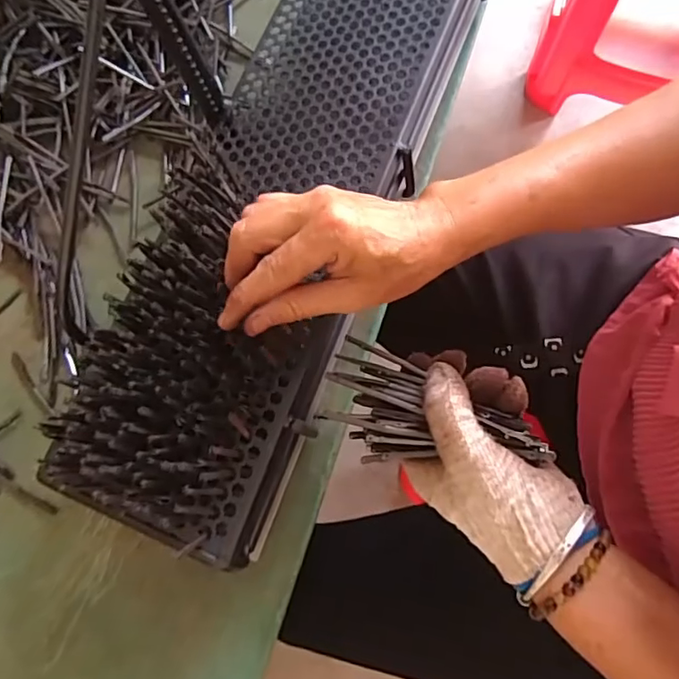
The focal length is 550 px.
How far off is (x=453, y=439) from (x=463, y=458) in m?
0.011

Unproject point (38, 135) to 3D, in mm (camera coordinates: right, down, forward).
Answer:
(-281, -193, 509)

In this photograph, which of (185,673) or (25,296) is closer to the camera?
(185,673)

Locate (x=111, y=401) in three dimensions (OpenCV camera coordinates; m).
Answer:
(-0.136, 0.035, 0.340)

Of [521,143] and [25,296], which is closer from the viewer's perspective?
[25,296]

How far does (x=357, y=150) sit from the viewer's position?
38.4 cm

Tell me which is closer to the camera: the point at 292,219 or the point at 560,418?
the point at 292,219

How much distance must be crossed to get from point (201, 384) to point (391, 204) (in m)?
0.151

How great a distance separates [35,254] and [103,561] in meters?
0.259

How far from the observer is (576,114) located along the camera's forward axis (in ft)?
3.712

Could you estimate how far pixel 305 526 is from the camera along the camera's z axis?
1.356 ft

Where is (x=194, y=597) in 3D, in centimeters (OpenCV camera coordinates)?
(-10.1, 17.9, 40.9)

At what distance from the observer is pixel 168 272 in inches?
13.51

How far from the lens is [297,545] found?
16.21 inches

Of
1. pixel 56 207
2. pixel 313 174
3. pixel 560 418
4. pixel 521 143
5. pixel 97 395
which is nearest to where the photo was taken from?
pixel 97 395

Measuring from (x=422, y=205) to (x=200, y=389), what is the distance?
16.7cm

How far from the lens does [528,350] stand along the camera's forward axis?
446mm

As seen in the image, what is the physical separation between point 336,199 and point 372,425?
0.437 feet

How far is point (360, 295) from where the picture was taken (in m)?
0.295

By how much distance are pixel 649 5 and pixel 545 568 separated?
1.384m

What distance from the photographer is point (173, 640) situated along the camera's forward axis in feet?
1.328

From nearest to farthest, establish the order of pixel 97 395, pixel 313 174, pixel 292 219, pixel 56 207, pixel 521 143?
1. pixel 292 219
2. pixel 97 395
3. pixel 313 174
4. pixel 56 207
5. pixel 521 143

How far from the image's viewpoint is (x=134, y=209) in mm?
488
